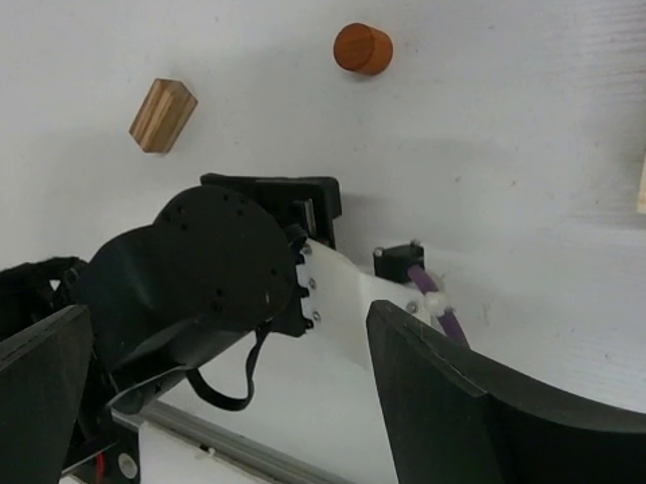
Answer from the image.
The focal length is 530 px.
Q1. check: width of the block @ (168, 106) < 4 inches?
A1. Yes

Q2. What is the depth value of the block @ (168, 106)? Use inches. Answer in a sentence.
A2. The distance between the lens and the block @ (168, 106) is 17 inches.

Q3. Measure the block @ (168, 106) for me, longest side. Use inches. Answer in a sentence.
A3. Judging from the image, the block @ (168, 106) is about 3 inches long.

